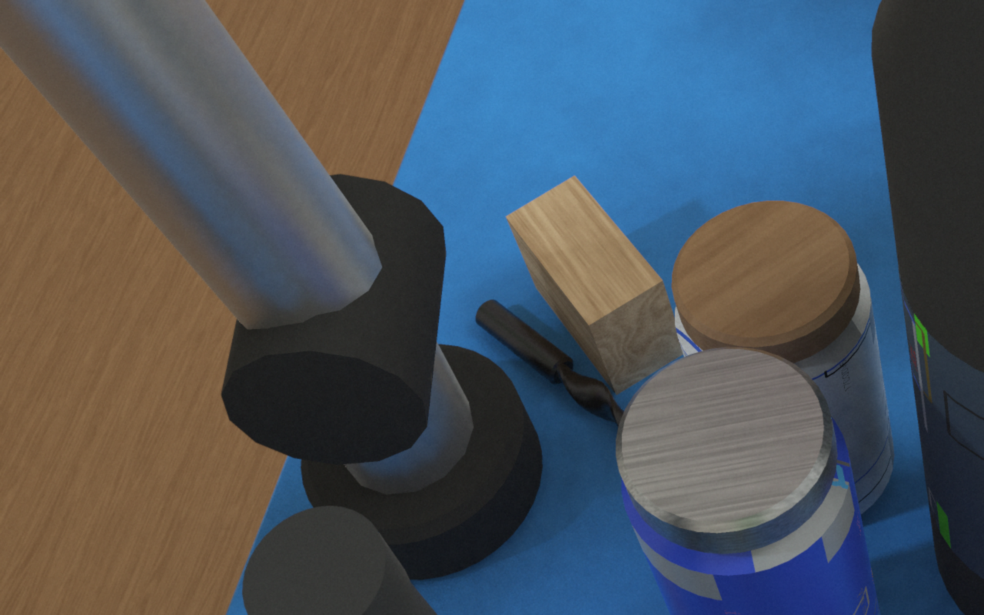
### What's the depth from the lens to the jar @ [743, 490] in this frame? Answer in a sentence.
Seen from the camera, the jar @ [743, 490] lies at a depth of 15.1 in.

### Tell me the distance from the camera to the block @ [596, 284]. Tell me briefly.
The camera is separated from the block @ [596, 284] by 22.4 in.

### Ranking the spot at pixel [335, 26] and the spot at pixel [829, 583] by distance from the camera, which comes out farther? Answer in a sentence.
Between the spot at pixel [335, 26] and the spot at pixel [829, 583], the one lying at greater depth is the spot at pixel [335, 26].

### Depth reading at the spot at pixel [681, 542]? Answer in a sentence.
Looking through the camera, the spot at pixel [681, 542] is about 15.4 in away.

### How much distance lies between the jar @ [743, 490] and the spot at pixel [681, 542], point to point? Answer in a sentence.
The jar @ [743, 490] and the spot at pixel [681, 542] are 0.9 in apart.

